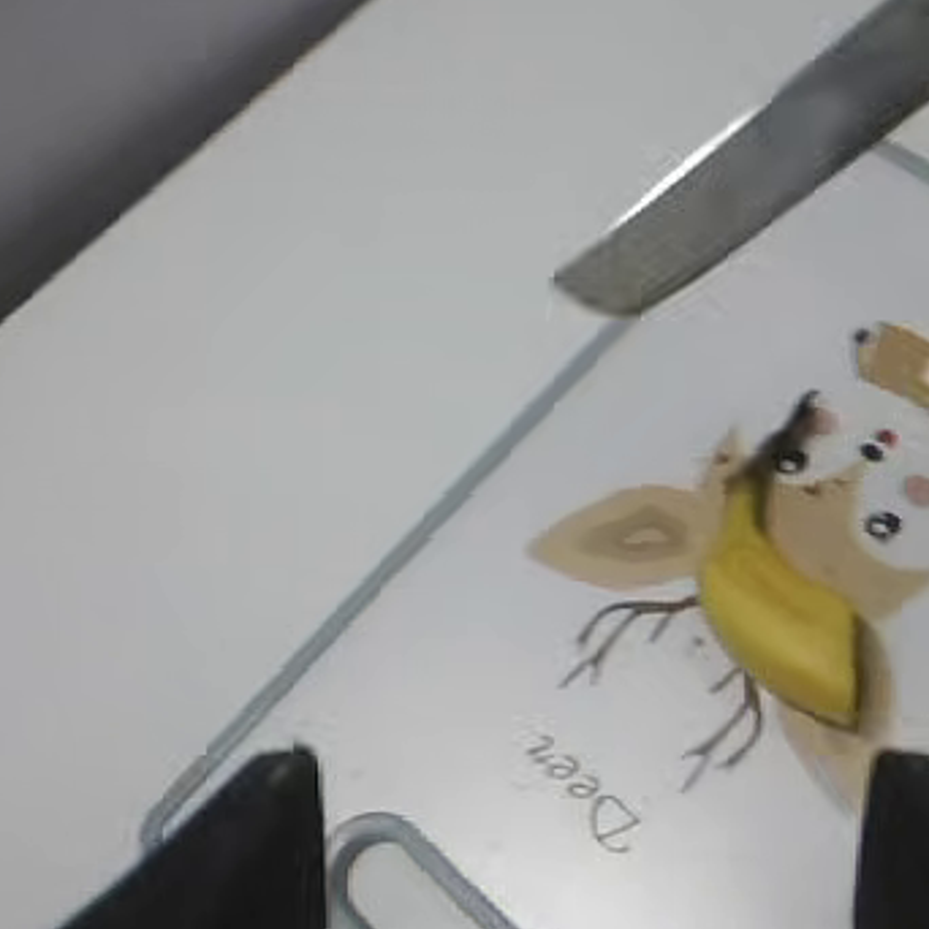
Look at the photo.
Question: Please estimate how far the banana seen at (786, 626) lies ahead of the gripper tips along its pointing axis.
Answer: 25.9 cm.

Question: How far must the arm move sideways so the gripper is aligned with the banana seen at (786, 626)?
Answer: 6.3 cm to the right.

